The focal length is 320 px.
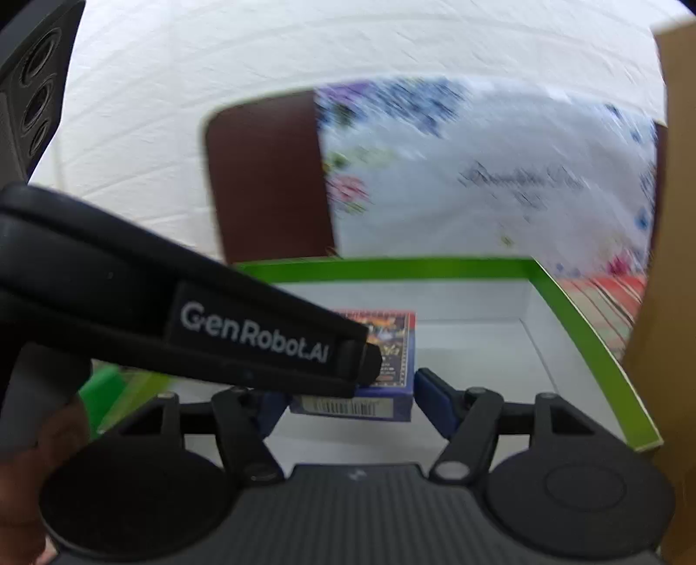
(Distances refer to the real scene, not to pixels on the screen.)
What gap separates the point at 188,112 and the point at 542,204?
1.548 feet

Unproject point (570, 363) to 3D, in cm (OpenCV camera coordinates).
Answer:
(14.1, 4.2, 17.8)

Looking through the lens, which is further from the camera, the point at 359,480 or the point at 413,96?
the point at 413,96

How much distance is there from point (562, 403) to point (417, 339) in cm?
20.2

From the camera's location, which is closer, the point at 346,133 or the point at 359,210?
the point at 346,133

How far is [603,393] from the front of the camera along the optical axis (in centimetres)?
13.8

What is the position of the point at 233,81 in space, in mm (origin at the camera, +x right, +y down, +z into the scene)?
(-156, -276, 320)

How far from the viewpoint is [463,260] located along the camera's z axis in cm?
25.6

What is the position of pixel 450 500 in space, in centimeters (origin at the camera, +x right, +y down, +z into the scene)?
(1.6, 3.5, 4.7)

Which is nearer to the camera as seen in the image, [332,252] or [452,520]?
[452,520]

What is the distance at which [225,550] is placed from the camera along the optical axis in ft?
0.113

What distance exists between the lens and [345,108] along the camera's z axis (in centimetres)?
31.3

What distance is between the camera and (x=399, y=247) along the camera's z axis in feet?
1.248

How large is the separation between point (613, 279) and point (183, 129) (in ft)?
2.057

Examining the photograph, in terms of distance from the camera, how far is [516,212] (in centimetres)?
34.4

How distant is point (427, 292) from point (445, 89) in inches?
8.98

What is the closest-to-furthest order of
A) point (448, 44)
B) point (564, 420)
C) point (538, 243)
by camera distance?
1. point (564, 420)
2. point (448, 44)
3. point (538, 243)

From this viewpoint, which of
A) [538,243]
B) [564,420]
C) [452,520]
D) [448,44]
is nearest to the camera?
[452,520]

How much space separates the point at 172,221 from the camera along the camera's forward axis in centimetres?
41.5

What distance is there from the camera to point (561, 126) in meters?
0.288

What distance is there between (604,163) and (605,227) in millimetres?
87

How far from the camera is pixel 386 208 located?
1.179ft

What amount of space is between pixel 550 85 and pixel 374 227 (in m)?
0.296
